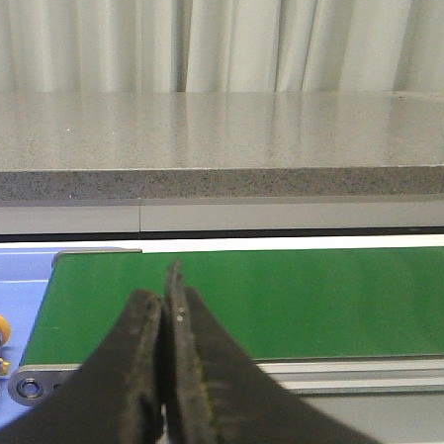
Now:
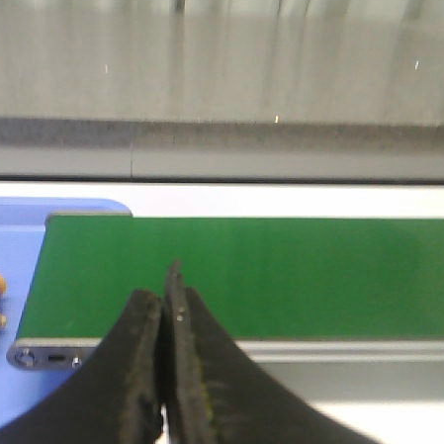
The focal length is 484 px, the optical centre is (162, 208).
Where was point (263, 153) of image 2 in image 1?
[272, 201]
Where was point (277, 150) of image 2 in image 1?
[285, 198]
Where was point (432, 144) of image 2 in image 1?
[442, 187]
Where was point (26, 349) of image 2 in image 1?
[29, 377]
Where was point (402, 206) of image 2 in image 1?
hidden
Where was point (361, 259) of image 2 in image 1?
[385, 285]
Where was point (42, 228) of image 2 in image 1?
[48, 279]
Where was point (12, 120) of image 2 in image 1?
[21, 175]
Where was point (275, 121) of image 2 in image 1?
[281, 167]
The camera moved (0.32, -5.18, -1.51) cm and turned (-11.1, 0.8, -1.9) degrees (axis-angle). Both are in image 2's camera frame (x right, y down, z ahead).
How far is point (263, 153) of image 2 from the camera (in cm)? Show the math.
In image 1: (272, 201)
Lens distortion: small
With the camera's turn undone = (272, 201) rotated by (11.1, -0.8, 1.9) degrees = (269, 110)
Parallax in y = 110 − 153 = -43 px
Pixels from centre = 110 − 208 = -98 px
Depth = (focal length × move down − pixels from centre × move ahead) / parallax = (484 × (-5.18) − (-98) × (-1.51)) / (-43) = (-2507.12 − 147.98) / (-43) = -2655.1 / (-43) = 61.7 cm
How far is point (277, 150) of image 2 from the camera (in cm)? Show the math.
In image 1: (285, 198)
Lens distortion: small
With the camera's turn undone = (285, 198) rotated by (11.1, -0.8, 1.9) degrees = (282, 107)
Parallax in y = 107 − 150 = -43 px
Pixels from centre = 107 − 208 = -101 px
Depth = (focal length × move down − pixels from centre × move ahead) / parallax = (484 × (-5.18) − (-101) × (-1.51)) / (-43) = (-2507.12 − 152.51) / (-43) = -2659.63 / (-43) = 61.9 cm
